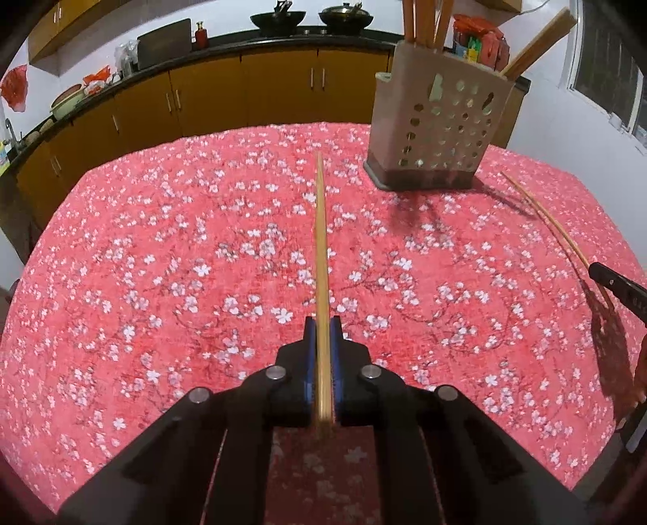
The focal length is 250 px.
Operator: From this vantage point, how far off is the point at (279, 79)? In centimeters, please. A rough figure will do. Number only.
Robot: 99
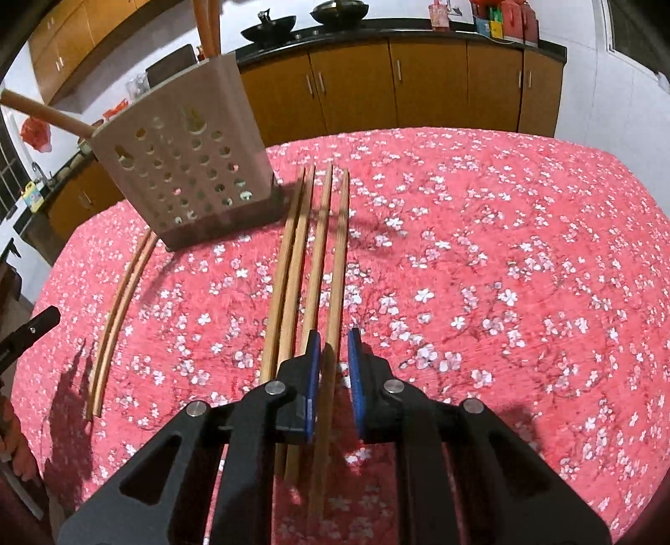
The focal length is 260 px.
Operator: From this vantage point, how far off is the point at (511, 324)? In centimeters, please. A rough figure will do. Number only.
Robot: 12
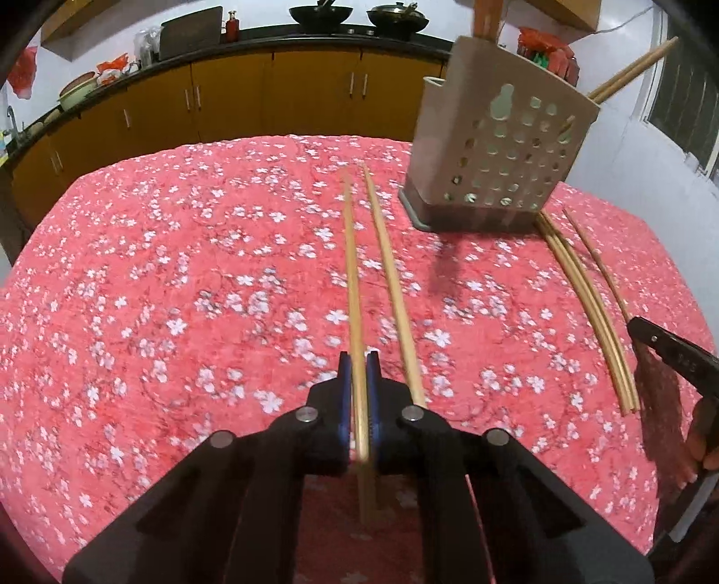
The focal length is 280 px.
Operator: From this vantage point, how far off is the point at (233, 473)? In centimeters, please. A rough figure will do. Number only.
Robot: 6
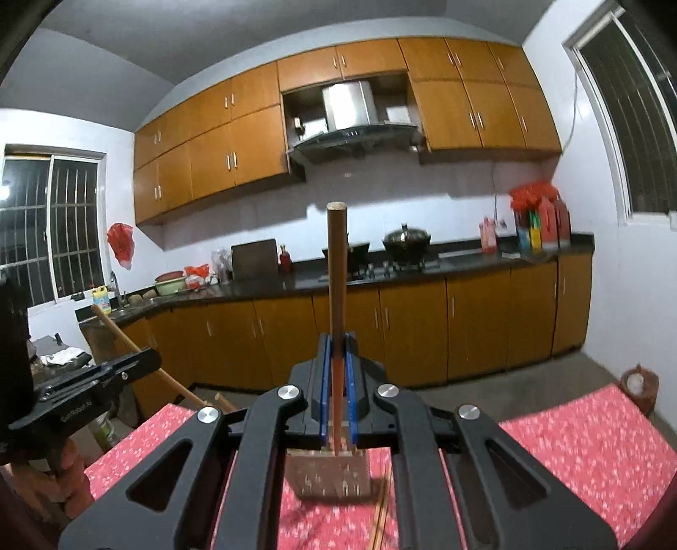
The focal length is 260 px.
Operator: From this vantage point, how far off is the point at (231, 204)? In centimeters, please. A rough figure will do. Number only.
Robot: 210
